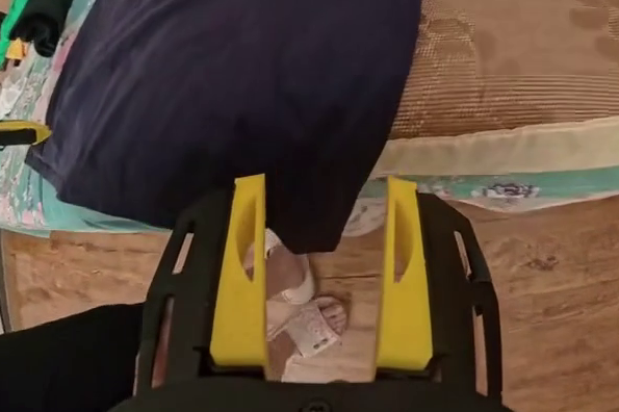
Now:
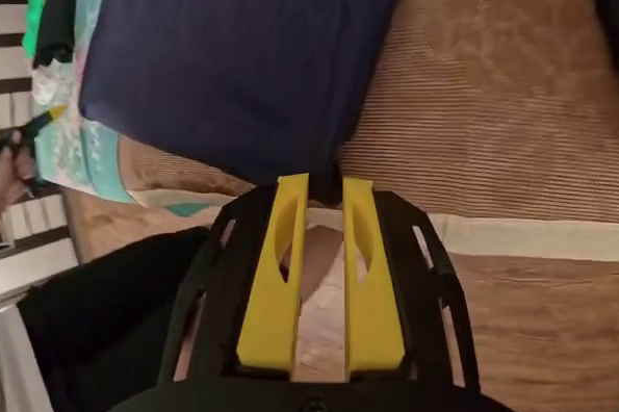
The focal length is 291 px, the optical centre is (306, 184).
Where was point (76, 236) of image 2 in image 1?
[5, 306]
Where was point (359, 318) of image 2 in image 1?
moved
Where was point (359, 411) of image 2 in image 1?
on the gripper
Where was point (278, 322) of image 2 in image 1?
moved
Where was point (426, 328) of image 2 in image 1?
on the gripper
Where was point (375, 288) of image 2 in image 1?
moved
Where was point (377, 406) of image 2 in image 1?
on the gripper
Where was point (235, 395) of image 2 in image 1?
on the gripper
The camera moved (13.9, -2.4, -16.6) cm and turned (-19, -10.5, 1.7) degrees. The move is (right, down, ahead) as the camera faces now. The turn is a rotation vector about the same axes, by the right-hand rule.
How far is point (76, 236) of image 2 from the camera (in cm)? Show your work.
In image 1: (5, 306)
Lens distortion: too large to triangulate
Depth by eye: about 284.3 cm
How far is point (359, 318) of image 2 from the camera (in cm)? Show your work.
In image 1: it moved, so can't triangulate
Depth by eye: about 6.8 cm
